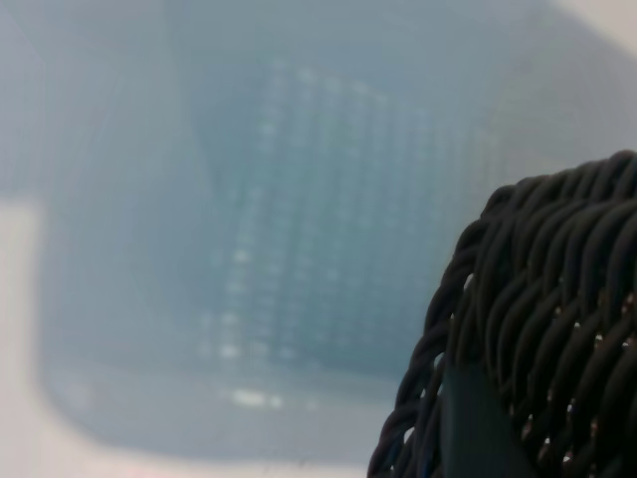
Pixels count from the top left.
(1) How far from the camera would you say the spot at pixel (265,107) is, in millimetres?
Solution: 119 mm
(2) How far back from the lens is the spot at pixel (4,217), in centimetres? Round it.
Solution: 10 cm
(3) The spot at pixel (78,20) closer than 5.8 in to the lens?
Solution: yes
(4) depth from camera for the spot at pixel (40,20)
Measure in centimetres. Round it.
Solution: 10 cm
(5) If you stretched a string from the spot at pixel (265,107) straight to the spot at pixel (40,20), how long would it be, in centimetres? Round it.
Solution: 5 cm
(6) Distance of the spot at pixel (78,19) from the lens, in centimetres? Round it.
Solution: 10 cm
